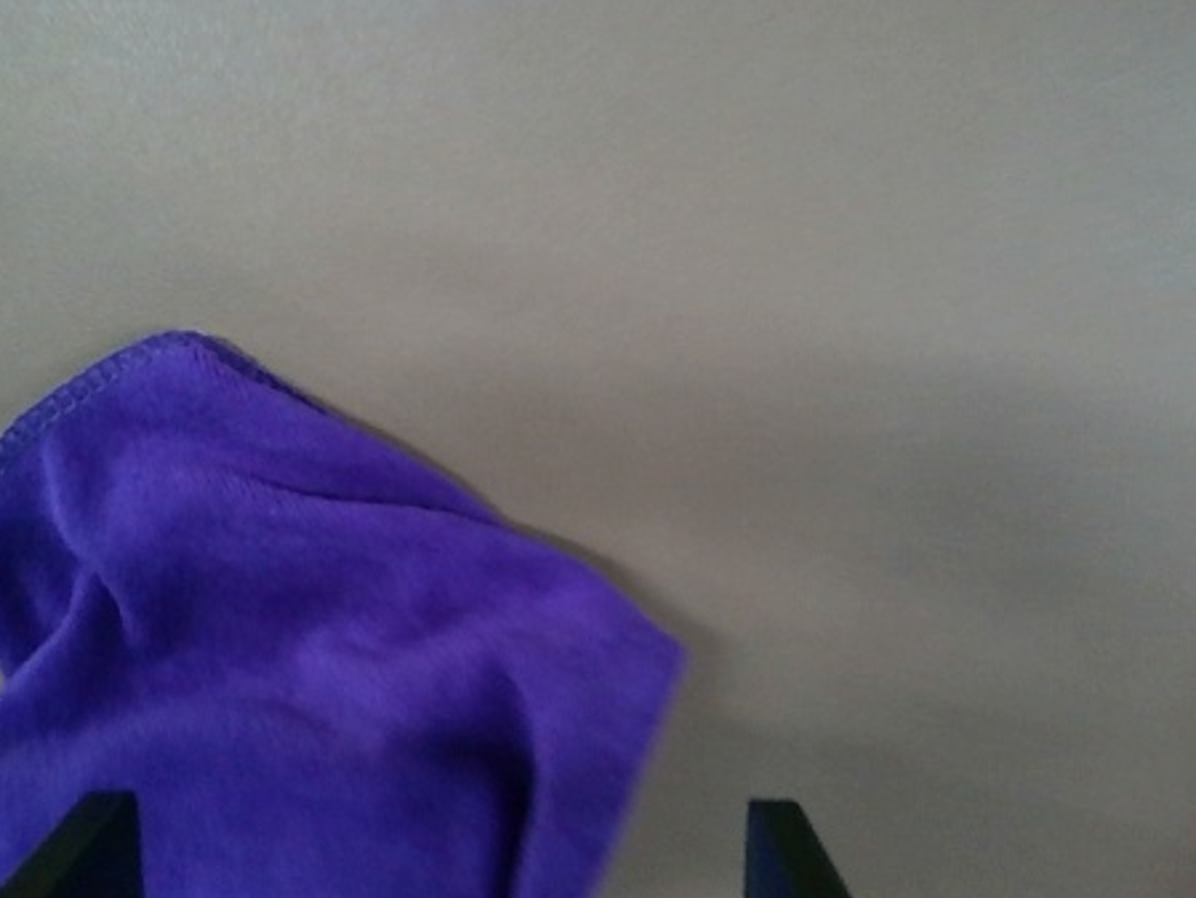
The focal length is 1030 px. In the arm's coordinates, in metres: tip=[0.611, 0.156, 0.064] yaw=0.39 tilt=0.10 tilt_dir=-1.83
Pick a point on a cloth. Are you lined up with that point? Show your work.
Cloth: pixel (374, 707)
Going straight down, the gripper lands at: (476, 708)
Gap right in the image: about -0.021 m
Gap up in the image: about -0.002 m
Image right, in the arm's axes = (cos(yaw), sin(yaw)) = (cos(0.39), sin(0.39)) = (0.925, 0.380)
Image up, in the arm's axes = (-sin(yaw), cos(yaw)) = (-0.380, 0.925)
Move = gap right * image right + gap up * image up = -0.021 * (0.925, 0.380) + (-0.002) * (-0.380, 0.925) = (-0.019, -0.010) m
Target = tip + move = (0.611, 0.156) + (-0.019, -0.010) = (0.592, 0.146) m
Distance to move = sqrt((-0.019)^2 + (-0.010)^2) = 0.021 m
Lined up (within 0.02 m)? 0.021 >= 0.02, so no
